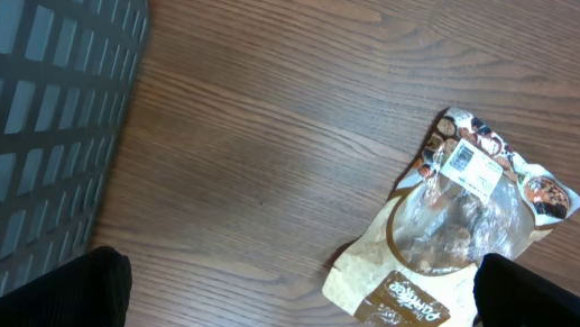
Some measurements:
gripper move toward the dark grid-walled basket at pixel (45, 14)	left: 12.6 cm, up: 5.0 cm, forward: 11.8 cm
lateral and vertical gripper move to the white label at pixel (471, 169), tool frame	right: 16.5 cm, down: 10.5 cm
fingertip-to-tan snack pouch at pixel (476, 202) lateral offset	right: 16.8 cm
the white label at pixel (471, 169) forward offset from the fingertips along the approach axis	23.0 cm
